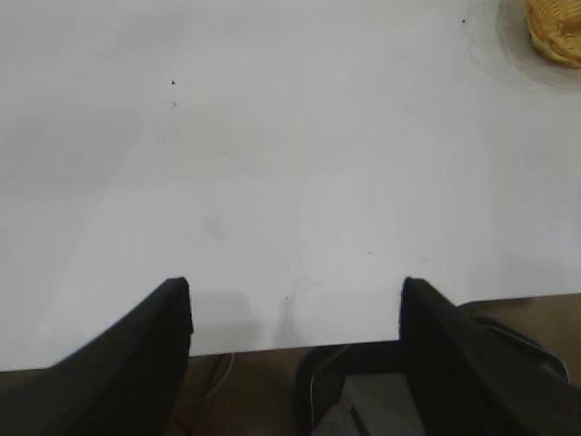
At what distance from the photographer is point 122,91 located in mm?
393

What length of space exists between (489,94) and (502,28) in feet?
0.207

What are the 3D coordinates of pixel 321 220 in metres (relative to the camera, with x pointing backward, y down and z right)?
(-0.378, 0.012, 0.021)

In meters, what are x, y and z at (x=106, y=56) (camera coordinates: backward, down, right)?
(-0.398, -0.126, -0.160)

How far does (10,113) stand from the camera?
387mm

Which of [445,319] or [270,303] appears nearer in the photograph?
[445,319]

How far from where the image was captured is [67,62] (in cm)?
39.6

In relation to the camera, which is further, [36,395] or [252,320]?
[252,320]

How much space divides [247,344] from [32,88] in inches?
10.78

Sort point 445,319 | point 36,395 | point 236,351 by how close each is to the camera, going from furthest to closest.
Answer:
point 236,351, point 445,319, point 36,395

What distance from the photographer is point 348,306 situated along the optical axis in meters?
0.366

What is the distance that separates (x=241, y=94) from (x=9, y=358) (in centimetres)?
26.9

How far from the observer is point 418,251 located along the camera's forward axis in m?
0.375

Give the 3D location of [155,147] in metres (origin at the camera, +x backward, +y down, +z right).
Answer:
(-0.385, -0.048, -0.115)

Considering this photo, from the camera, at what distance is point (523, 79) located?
1.325 ft

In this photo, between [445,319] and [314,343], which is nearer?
[445,319]

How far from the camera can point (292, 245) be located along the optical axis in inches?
14.70

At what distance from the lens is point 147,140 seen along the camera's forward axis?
15.20 inches

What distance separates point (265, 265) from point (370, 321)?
0.092 meters

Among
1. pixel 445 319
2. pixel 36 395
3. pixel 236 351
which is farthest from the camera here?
pixel 236 351

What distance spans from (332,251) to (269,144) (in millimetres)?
102

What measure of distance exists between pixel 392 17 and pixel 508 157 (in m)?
0.156

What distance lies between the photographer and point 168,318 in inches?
4.05
